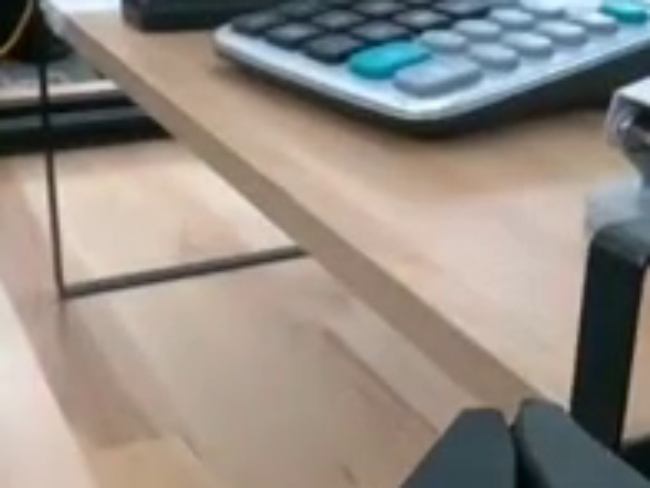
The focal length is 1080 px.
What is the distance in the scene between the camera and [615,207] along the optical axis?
0.238 meters

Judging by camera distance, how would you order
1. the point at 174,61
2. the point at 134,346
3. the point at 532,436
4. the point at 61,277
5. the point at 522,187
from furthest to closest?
the point at 61,277 → the point at 134,346 → the point at 174,61 → the point at 522,187 → the point at 532,436

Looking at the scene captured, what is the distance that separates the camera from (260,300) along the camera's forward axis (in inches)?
21.74

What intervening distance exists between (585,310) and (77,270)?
18.20 inches

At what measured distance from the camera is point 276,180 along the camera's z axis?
0.278m

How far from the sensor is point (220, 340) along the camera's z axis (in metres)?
0.513

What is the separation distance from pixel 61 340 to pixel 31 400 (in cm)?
5.5

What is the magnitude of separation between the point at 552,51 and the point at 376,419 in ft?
0.609

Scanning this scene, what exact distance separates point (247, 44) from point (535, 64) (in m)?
0.096

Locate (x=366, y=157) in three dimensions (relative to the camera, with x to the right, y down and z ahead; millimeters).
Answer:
(12, -23, 294)

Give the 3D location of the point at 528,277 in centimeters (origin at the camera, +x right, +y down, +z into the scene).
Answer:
(4.3, 0.7, 22.2)

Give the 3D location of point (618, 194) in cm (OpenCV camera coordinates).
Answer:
(6.7, -1.1, 24.1)

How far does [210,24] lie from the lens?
436 millimetres

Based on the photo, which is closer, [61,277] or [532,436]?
[532,436]

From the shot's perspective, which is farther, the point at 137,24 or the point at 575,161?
the point at 137,24

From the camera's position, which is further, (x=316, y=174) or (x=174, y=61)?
(x=174, y=61)

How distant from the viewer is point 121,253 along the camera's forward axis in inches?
23.98

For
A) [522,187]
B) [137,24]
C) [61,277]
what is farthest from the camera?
[61,277]

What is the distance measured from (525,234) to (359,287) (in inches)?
1.62

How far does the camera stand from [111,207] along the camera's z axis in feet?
2.217

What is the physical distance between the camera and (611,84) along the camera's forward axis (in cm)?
33.3

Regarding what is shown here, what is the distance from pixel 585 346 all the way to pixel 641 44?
0.202m

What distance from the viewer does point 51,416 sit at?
45.0 centimetres
